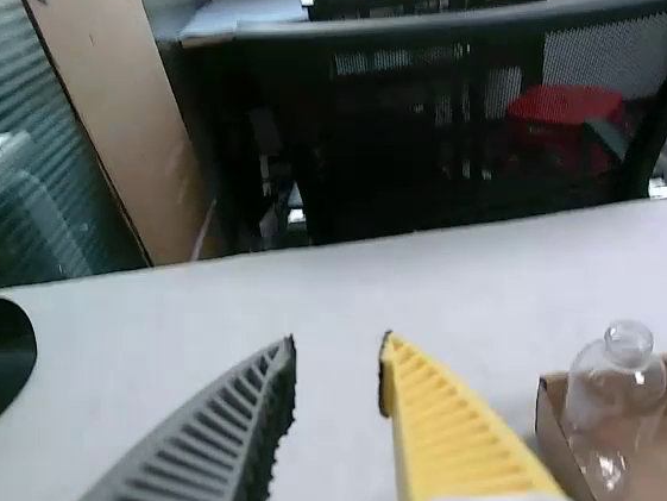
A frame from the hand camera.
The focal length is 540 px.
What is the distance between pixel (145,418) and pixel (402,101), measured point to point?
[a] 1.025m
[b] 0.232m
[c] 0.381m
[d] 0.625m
[c] 0.381m

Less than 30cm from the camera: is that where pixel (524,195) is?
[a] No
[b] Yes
[a] No

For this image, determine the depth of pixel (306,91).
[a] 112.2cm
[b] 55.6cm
[b] 55.6cm

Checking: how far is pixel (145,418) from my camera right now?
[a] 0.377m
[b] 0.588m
[a] 0.377m

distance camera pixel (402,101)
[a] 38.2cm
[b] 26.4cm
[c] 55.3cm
[c] 55.3cm

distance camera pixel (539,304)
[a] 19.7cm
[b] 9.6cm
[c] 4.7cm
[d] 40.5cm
[d] 40.5cm

